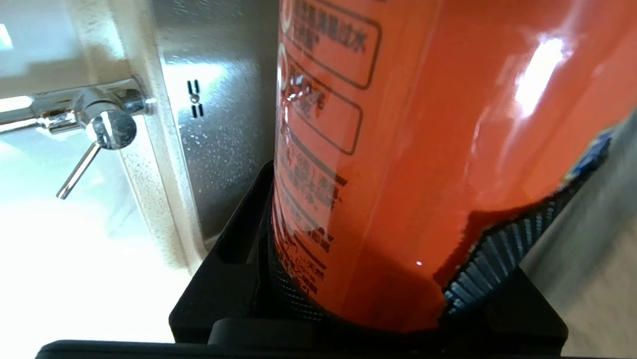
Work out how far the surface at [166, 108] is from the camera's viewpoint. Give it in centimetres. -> 38.1 centimetres
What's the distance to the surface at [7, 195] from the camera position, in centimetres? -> 39.8 centimetres
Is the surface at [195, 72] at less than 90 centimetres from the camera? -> yes
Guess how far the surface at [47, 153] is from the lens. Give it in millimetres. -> 405 millimetres
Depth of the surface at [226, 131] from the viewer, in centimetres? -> 43.0 centimetres
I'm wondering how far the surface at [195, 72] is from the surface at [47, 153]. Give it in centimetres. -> 22.5 centimetres
